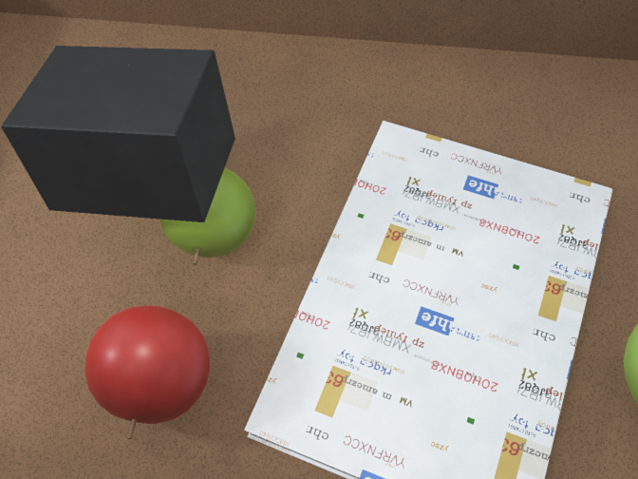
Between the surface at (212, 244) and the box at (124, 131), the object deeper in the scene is the surface at (212, 244).
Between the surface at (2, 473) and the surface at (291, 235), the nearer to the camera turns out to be the surface at (2, 473).
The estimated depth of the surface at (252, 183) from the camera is 49.4 centimeters.
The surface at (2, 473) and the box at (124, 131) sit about 21.4 centimeters from each other.
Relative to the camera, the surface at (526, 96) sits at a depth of 52.8 centimeters.
